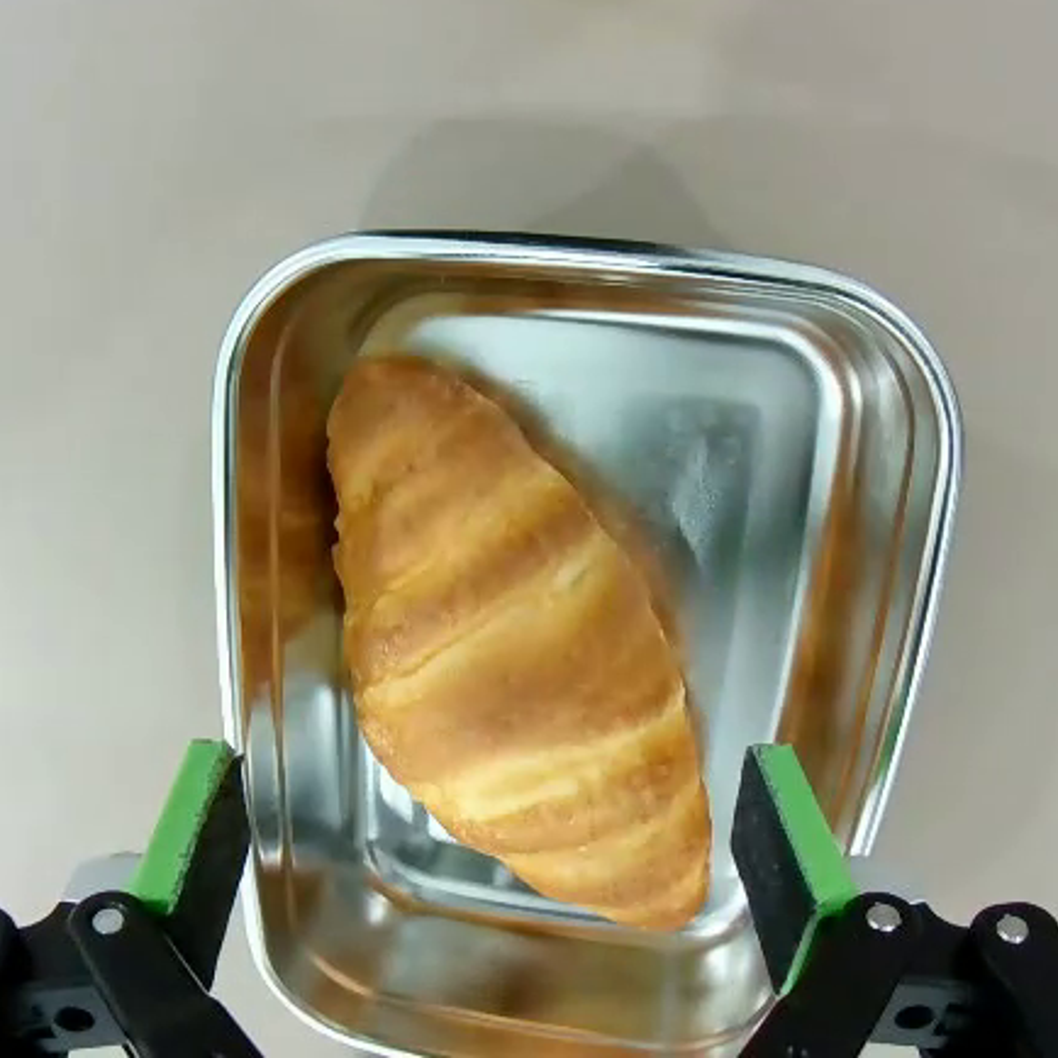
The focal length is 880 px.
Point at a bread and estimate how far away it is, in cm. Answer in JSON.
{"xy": [515, 630], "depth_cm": 16.3}
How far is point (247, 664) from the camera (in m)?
0.170
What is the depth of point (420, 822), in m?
0.222
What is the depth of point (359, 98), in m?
0.182
